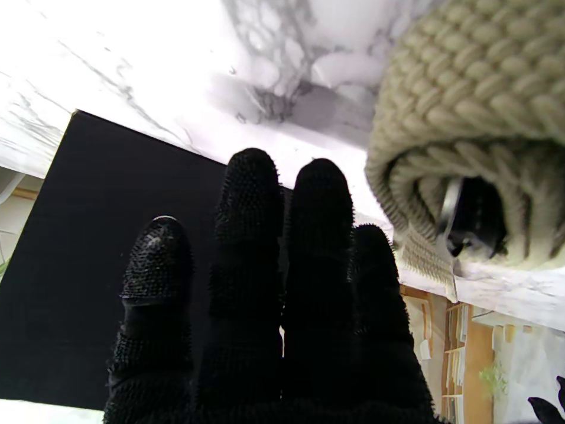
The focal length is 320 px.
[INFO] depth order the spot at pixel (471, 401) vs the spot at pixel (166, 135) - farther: the spot at pixel (471, 401)
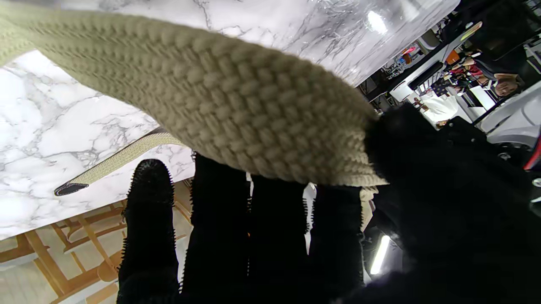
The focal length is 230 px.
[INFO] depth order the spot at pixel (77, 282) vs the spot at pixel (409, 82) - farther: the spot at pixel (409, 82)
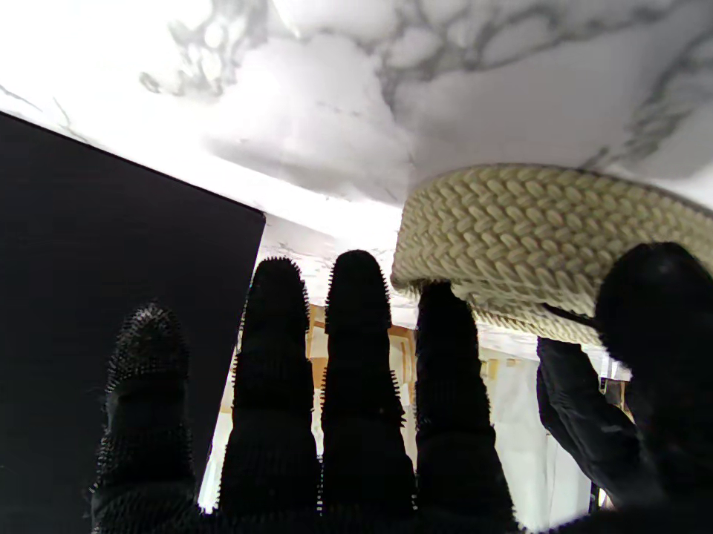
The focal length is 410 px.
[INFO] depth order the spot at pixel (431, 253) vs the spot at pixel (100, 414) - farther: the spot at pixel (100, 414)
